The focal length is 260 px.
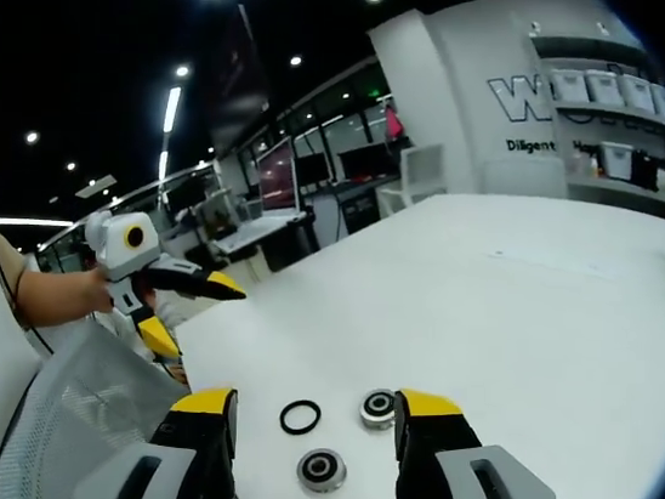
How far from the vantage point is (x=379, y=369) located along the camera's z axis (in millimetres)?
282

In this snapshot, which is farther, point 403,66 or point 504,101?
point 403,66

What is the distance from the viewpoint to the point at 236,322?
18.66 inches

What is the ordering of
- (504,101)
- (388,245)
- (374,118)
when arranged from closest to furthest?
1. (388,245)
2. (504,101)
3. (374,118)

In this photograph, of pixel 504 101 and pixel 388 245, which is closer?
pixel 388 245

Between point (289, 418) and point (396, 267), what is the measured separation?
377mm

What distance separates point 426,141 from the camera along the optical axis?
2170 mm

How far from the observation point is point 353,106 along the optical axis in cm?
336.6

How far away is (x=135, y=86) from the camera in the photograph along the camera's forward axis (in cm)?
171.1

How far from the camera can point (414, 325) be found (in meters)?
0.342

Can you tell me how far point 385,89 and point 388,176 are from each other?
1656 millimetres

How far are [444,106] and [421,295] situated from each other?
7.120 feet

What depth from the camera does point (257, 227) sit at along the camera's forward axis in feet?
2.694

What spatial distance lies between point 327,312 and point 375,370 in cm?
17.0

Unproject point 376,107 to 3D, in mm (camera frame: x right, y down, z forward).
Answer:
(640, -1986, 3164)

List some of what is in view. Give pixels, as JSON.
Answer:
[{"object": "ring", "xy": [300, 417]}]

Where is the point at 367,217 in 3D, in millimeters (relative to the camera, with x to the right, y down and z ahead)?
(318, -290, 2331)

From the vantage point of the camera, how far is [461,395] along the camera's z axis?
21.0cm
